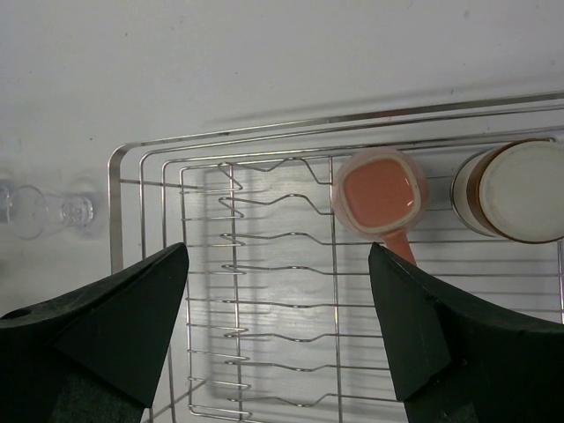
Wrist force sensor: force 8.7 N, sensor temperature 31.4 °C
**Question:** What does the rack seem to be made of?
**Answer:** It seems to be made of shiny metal wire.

**Question:** What's the camera depth reading for the pink mug located at (379, 193)? I need it in millimeters. Digits only.
**Answer:** 227

**Question:** I'd like the distance from the camera to the spot at pixel (241, 386). I need it in millimeters. Digits only.
**Answer:** 398

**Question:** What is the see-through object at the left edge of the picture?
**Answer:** A clear glass-like object

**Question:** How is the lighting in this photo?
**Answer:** Rather dim and soft

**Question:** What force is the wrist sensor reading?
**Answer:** 8.7 N

